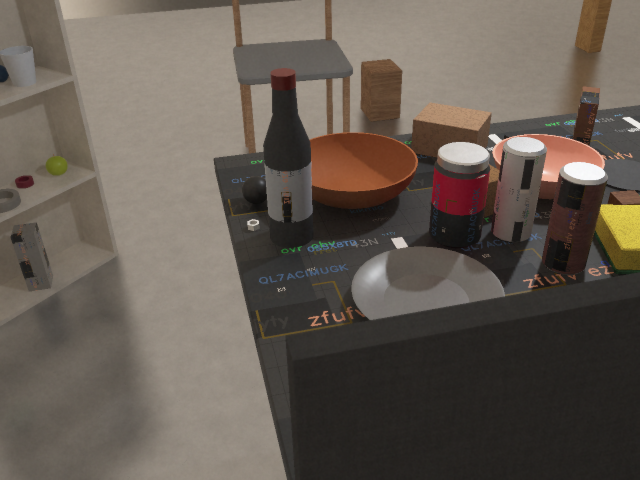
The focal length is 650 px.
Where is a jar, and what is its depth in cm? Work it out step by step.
Location: (459, 194)
Opposite edges: (454, 247), (464, 142)
Apparent span = √((464 - 454)² + (247 - 142)²) = 105 px
Real span ≈ 13.7 cm
Depth = focal length × real span / apparent span = 650 × 13.7 / 105 = 84.8 cm
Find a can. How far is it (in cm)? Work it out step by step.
Location: (573, 217)
Opposite edges: (559, 273), (586, 163)
Apparent span = √((586 - 559)² + (273 - 163)²) = 113 px
Real span ≈ 13.8 cm
Depth = focal length × real span / apparent span = 650 × 13.8 / 113 = 79.4 cm
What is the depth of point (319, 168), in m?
1.028
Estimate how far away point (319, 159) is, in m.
1.034
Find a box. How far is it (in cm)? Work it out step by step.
Location: (448, 128)
Opposite edges: (413, 127), (488, 137)
Apparent span = √((488 - 413)² + (137 - 127)²) = 76 px
Real span ≈ 12.7 cm
Depth = focal length × real span / apparent span = 650 × 12.7 / 76 = 108.6 cm
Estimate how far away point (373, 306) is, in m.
0.749
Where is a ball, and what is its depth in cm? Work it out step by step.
Location: (254, 190)
Opposite edges: (254, 176), (254, 203)
Apparent span = 203 - 176 = 27 px
Real span ≈ 3.9 cm
Depth = focal length × real span / apparent span = 650 × 3.9 / 27 = 93.9 cm
